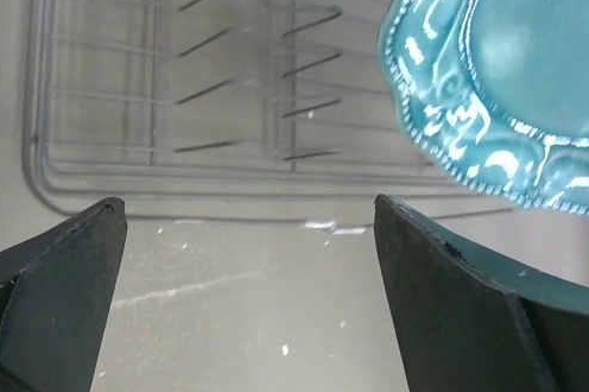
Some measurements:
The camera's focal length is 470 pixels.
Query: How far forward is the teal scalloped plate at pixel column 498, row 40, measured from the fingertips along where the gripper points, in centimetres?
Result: 8.6 cm forward.
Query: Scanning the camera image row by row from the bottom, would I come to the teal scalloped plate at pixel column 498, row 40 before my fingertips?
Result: No.
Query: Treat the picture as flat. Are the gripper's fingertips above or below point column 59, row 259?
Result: The gripper's fingertips appear above point column 59, row 259 in the picture.
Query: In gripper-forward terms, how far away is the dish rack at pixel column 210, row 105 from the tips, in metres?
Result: Looks like 0.155 m.
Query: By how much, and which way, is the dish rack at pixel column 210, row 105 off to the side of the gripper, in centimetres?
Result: Roughly 2.7 cm left for the dish rack at pixel column 210, row 105.
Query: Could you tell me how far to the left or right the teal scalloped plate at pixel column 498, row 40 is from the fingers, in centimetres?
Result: 11.0 cm right.
